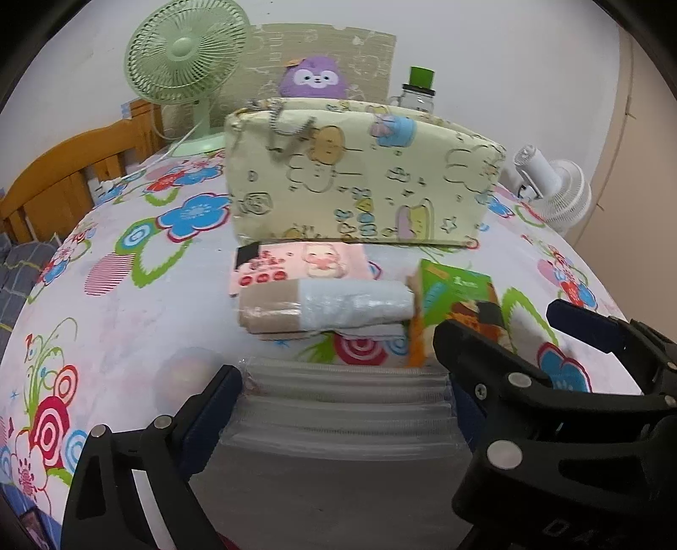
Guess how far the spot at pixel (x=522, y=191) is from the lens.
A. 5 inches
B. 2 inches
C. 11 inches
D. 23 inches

D. 23 inches

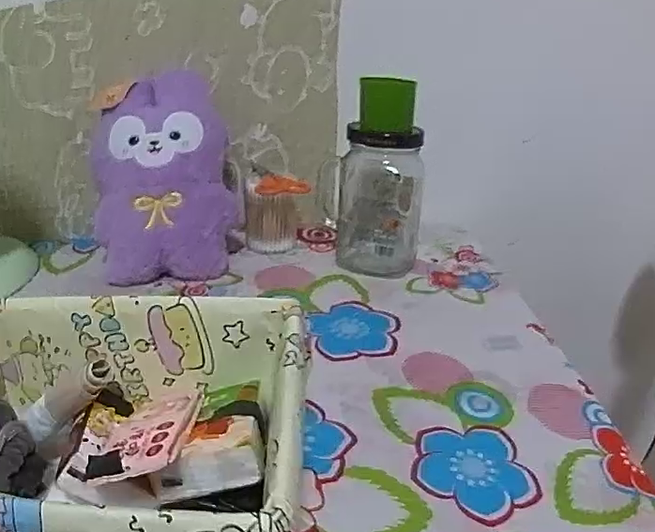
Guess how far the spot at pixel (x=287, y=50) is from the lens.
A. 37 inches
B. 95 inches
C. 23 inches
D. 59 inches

C. 23 inches

